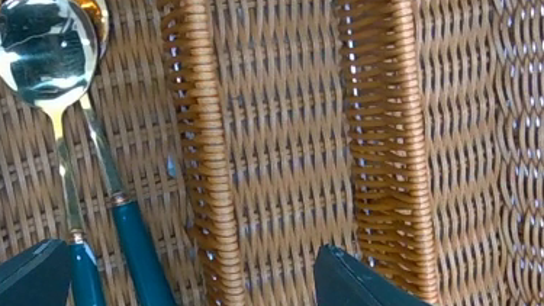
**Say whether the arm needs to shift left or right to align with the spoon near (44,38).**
left

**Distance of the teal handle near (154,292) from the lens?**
0.245 m

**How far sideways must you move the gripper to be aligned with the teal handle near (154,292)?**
left: 0.018 m

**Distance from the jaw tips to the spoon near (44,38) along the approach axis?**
0.090 m

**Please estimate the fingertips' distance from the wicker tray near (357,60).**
0.152 m

